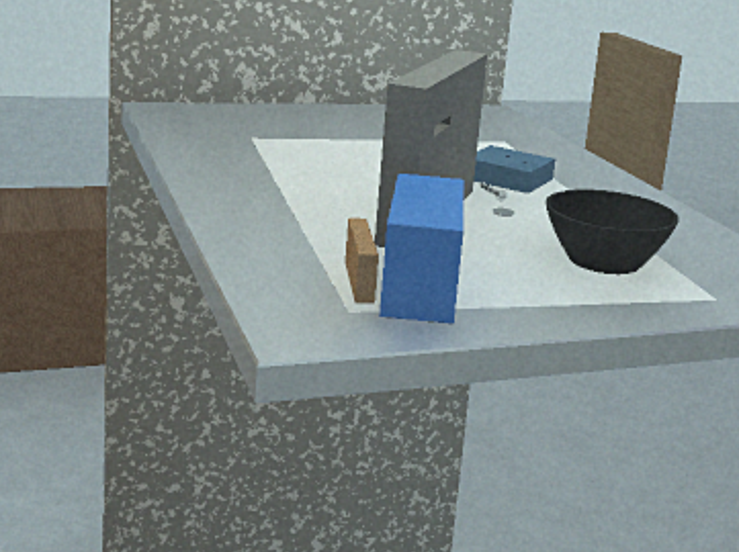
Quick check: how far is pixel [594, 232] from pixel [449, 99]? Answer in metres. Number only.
0.186
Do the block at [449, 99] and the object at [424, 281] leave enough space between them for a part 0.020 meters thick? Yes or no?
No
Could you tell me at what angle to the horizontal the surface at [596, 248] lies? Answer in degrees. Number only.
61
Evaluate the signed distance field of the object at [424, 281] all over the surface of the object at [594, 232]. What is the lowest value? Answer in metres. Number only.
0.080
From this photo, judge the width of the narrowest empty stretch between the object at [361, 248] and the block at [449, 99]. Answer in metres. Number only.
0.048
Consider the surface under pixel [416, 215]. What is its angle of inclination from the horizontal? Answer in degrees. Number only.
1
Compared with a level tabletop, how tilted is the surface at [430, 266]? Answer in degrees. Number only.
90
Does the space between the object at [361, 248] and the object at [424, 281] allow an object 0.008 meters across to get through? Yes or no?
No
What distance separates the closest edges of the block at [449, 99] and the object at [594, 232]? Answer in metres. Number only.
0.101
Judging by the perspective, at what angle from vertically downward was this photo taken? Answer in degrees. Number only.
69
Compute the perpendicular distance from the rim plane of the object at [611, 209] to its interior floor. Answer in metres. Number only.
0.041
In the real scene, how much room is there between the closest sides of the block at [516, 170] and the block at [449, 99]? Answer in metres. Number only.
0.035
